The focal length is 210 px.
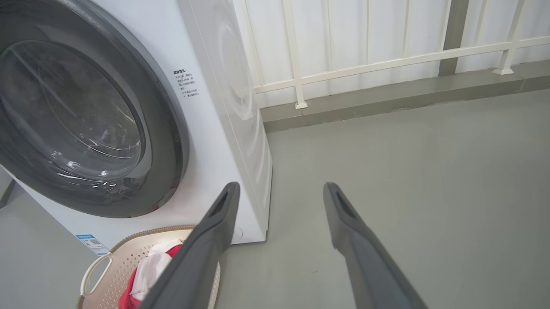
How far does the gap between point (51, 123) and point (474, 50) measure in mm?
1809

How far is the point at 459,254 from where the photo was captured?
0.515m

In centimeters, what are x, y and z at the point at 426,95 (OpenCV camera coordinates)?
(84.6, -42.4, 113.6)

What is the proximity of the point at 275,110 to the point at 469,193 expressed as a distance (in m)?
1.069

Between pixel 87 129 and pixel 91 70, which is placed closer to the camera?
pixel 91 70

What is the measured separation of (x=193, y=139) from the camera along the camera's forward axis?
440 millimetres

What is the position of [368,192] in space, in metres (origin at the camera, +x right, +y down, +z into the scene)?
(0.343, 0.073, 0.755)

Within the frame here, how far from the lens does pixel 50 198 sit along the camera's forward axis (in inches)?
20.27

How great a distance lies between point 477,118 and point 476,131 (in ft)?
0.447

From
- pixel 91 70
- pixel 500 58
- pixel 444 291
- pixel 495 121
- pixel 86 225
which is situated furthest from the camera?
pixel 500 58

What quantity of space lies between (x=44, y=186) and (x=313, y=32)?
1.308m

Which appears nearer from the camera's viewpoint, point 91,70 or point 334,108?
point 91,70

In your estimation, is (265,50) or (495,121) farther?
(265,50)

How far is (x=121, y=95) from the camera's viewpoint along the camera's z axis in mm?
373

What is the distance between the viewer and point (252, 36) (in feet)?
3.847

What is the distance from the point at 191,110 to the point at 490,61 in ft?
5.595

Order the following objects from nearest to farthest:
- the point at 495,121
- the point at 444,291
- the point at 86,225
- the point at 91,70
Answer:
1. the point at 91,70
2. the point at 444,291
3. the point at 86,225
4. the point at 495,121

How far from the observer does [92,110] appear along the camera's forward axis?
431mm

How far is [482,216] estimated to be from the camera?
0.581 meters

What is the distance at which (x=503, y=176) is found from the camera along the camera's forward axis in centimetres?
67.3

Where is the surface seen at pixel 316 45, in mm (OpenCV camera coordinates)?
(253, -727, 1198)

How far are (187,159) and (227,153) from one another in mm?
83

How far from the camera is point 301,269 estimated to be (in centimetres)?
57.6
